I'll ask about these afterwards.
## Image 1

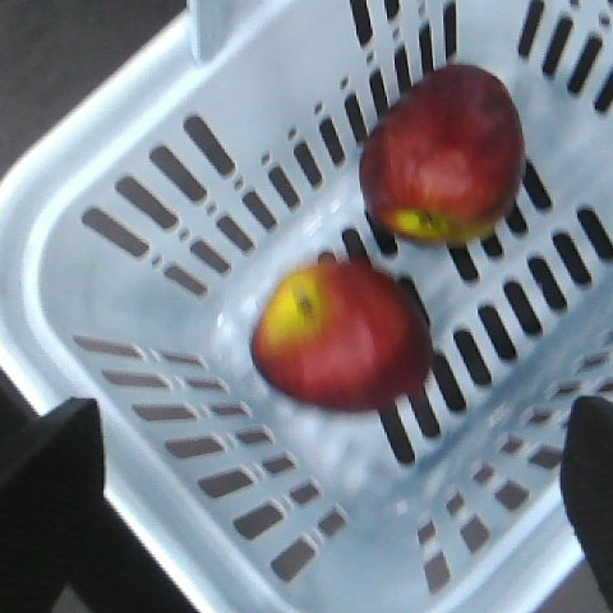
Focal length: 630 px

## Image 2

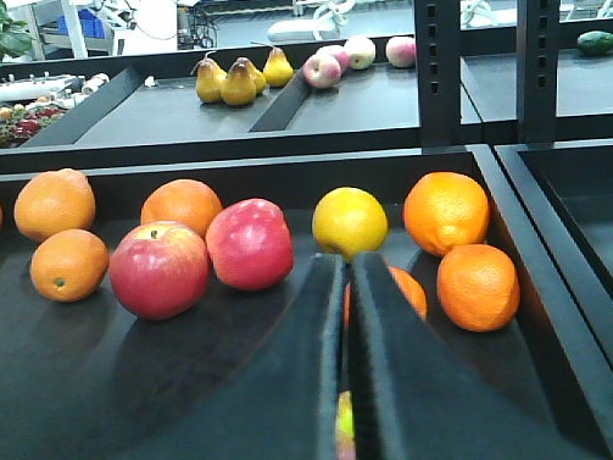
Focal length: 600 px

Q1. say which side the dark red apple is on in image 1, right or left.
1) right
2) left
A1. 1) right

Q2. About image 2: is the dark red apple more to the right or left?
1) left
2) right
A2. 1) left

